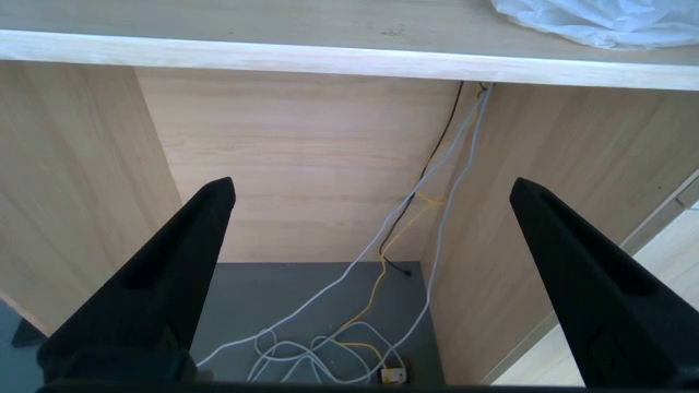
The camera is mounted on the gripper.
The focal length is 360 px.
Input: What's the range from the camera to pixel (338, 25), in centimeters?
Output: Maybe 25.0cm.
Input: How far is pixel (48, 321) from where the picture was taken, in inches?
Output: The depth is 18.5in.
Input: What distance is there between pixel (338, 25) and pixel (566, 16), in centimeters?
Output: I'd say 17.4cm.
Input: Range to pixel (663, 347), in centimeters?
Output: The camera is 7.0cm from pixel (663, 347).
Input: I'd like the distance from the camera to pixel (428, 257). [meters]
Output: It's 1.077m away.
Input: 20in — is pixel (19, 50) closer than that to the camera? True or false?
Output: True.
